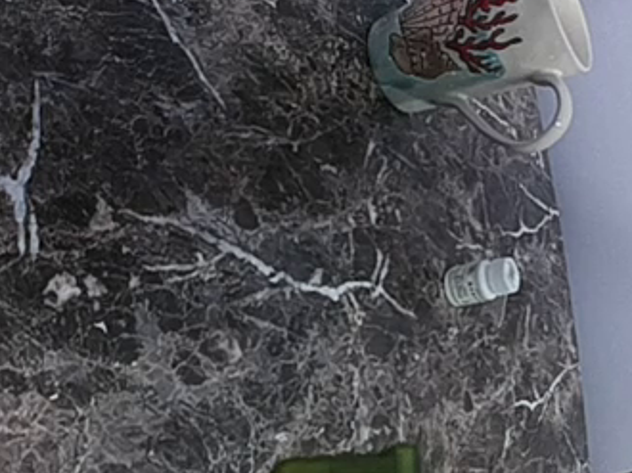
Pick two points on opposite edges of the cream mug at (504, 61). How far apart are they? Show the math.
Real size ≈ 14.7 cm
Endpoints: (404, 112), (586, 21)
Size in pixels = √((586 - 404)² + (112 - 21)²) = 203 px
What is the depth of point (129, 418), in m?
0.243
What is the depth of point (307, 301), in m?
0.347
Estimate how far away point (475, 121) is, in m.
0.431
